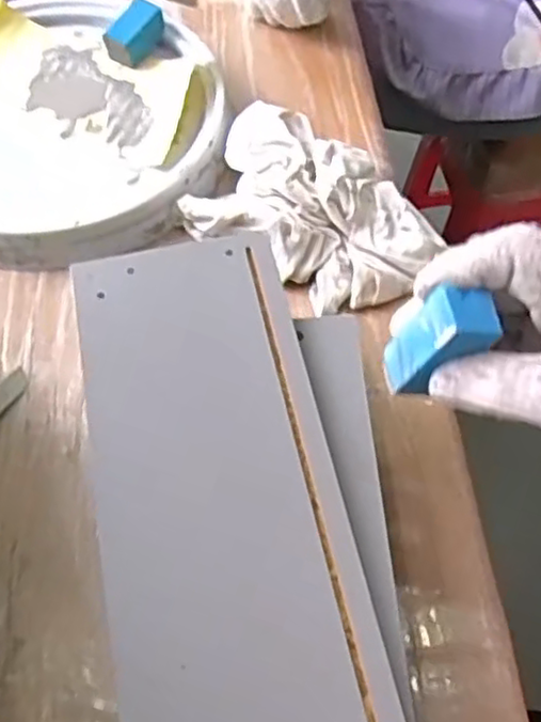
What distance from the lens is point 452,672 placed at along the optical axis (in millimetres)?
392

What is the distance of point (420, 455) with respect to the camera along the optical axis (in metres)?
0.469

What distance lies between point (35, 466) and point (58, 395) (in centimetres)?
5.9

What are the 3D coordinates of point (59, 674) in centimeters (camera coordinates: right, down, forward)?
(-12.5, 18.5, 39.2)

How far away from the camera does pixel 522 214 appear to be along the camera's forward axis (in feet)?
3.831

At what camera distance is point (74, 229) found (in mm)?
544

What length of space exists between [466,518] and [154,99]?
451mm

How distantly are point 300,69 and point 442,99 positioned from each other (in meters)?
0.245

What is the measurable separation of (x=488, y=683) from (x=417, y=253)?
12.24 inches

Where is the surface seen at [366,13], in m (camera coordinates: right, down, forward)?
(0.115, -0.410, 0.887)

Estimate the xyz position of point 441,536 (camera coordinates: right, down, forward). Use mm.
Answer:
(111, 114, 440)

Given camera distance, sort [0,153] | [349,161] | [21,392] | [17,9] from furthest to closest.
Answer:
[17,9], [0,153], [349,161], [21,392]

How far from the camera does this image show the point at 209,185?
60.3cm

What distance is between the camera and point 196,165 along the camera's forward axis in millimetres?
589

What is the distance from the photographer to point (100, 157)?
2.008 feet

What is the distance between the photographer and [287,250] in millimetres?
539

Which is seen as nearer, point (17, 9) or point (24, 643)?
point (24, 643)

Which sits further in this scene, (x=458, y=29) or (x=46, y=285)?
(x=458, y=29)

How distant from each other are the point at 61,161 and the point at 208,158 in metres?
0.127

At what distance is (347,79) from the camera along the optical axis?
27.30 inches

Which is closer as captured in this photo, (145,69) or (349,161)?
(349,161)

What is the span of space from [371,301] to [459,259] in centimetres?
23.1

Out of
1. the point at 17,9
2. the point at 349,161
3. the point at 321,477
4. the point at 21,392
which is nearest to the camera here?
the point at 321,477
